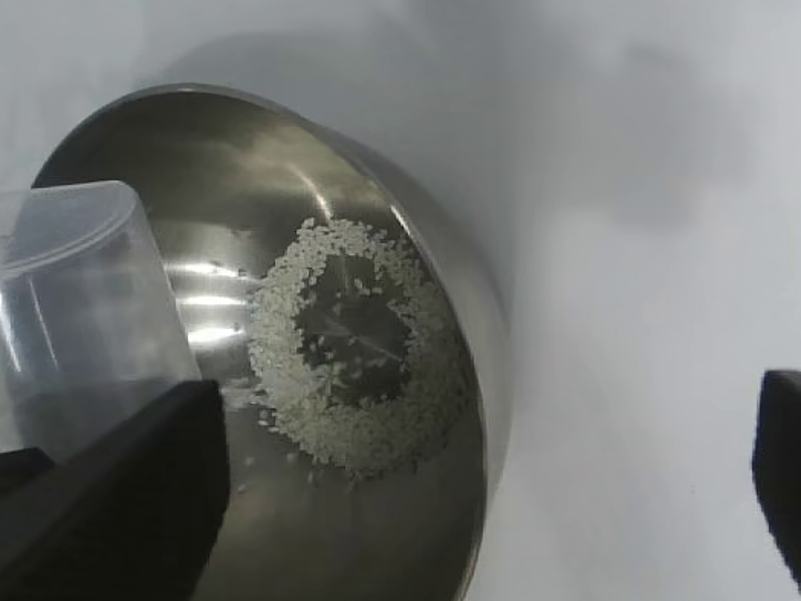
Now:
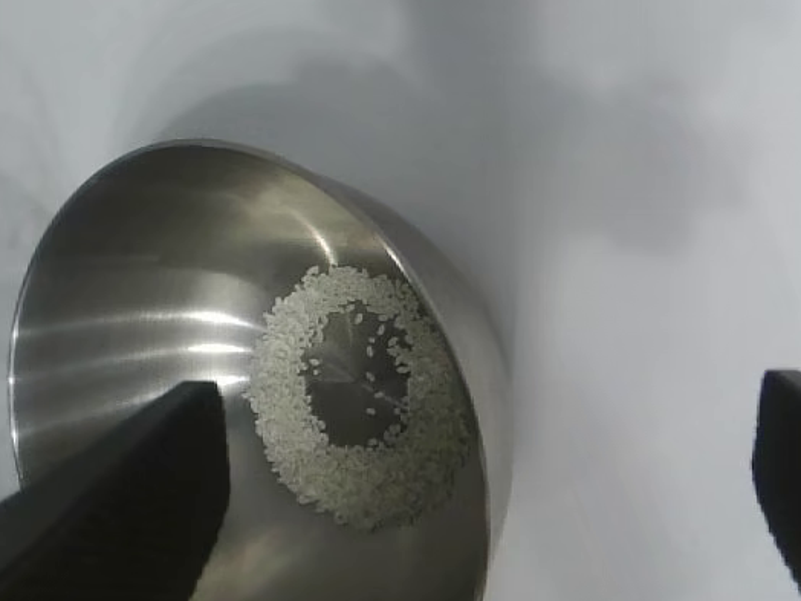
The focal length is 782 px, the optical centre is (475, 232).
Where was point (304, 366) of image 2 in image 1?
[302, 320]
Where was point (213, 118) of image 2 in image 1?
[204, 65]
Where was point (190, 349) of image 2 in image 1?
[185, 302]
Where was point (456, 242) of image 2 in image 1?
[455, 195]
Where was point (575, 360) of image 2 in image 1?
[575, 315]
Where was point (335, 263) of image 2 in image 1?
[332, 216]
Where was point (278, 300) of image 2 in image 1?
[275, 253]
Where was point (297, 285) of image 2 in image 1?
[292, 238]
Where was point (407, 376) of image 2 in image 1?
[405, 331]
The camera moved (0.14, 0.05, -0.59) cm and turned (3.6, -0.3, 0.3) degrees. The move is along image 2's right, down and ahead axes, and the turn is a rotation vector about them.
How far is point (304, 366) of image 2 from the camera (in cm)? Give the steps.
Match in image 1: (302, 320)
Lens distortion: small
With the camera's turn undone = (302, 320) rotated by (-3.6, 0.3, -0.3) degrees = (305, 371)
Parallax in y = 371 - 366 = 5 px, too small to triangulate
Estimated depth ≈ 32.2 cm
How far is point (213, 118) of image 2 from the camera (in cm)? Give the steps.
Match in image 1: (204, 65)
Lens distortion: small
With the camera's turn undone = (204, 65) rotated by (-3.6, 0.3, -0.3) degrees = (211, 117)
Parallax in x = 211 - 213 = -2 px, too small to triangulate
Estimated depth ≈ 34.8 cm
